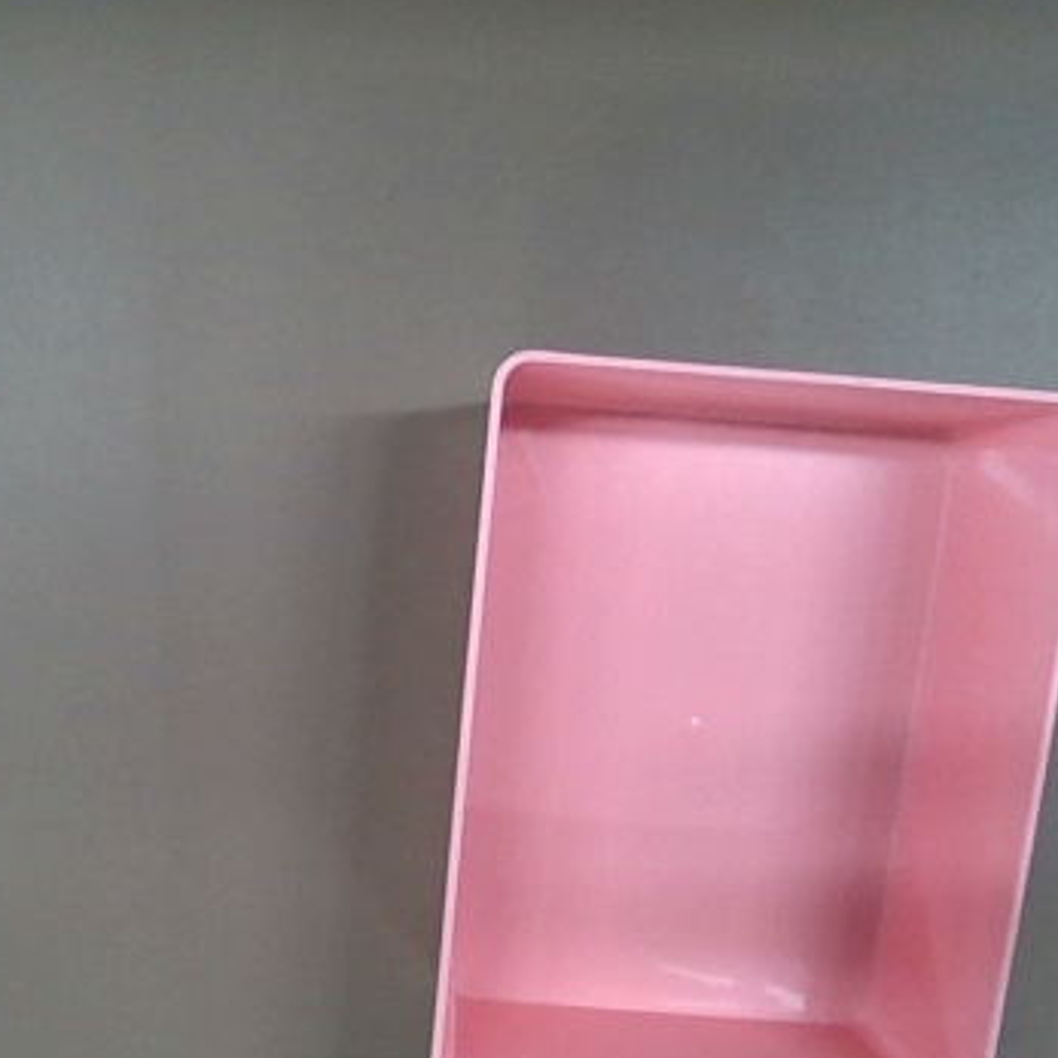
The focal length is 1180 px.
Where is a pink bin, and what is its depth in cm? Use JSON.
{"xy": [772, 599], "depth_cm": 57.3}
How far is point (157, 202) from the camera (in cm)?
54.8
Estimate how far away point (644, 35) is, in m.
0.532
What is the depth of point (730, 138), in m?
0.539
